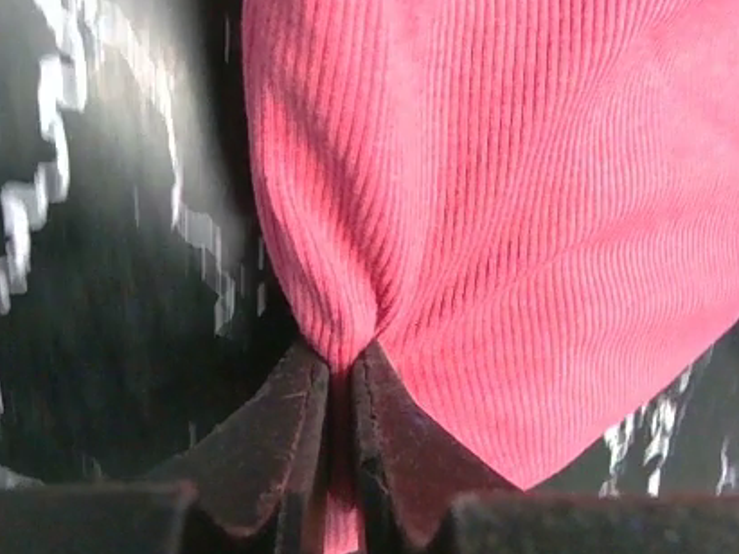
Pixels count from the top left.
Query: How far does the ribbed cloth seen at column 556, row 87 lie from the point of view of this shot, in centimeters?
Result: 14.4
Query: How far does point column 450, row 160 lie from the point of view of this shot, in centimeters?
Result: 14.0
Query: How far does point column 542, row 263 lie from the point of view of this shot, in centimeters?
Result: 16.2
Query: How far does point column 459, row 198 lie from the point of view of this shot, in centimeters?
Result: 14.4
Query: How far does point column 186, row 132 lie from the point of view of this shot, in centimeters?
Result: 11.7
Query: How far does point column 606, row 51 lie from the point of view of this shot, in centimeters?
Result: 14.6
